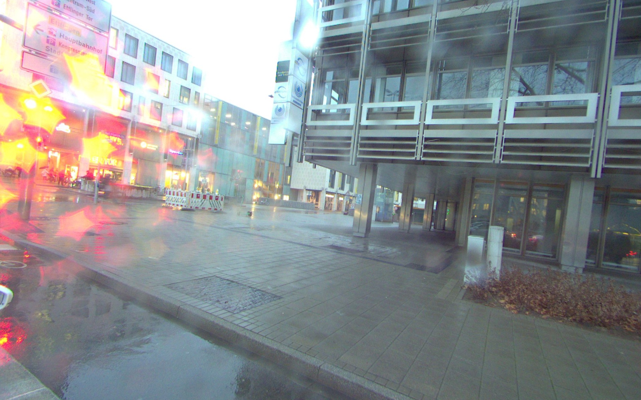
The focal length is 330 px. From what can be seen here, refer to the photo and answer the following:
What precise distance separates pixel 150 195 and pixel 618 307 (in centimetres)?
2769

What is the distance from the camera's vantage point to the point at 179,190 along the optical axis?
1939 cm

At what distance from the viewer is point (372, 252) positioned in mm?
10508

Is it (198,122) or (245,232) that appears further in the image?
(198,122)

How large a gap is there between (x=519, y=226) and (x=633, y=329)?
926 centimetres

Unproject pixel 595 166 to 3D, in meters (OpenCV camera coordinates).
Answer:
(7.68, -1.15, 9.27)

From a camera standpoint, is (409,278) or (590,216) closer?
(409,278)

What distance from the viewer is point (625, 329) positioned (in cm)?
519

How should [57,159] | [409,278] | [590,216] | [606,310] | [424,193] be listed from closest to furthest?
[606,310] → [409,278] → [590,216] → [424,193] → [57,159]

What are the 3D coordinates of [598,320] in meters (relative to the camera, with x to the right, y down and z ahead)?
(4.45, 1.73, 5.29)

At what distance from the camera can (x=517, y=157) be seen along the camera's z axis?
11.1 m

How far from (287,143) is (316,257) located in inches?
372

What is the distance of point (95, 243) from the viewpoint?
715cm

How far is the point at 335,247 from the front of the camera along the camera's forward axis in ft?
34.3

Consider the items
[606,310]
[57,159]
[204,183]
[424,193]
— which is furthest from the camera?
[57,159]

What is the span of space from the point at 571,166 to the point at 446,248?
16.9 feet

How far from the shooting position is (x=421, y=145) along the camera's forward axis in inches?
460

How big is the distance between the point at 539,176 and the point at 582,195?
1.79m

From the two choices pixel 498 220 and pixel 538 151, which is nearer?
pixel 538 151

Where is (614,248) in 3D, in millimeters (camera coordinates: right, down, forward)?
(22787, 2936, 25626)

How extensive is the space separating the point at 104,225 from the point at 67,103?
3852cm

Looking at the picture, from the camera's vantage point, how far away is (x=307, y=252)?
29.2 feet

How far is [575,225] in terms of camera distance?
35.0 feet
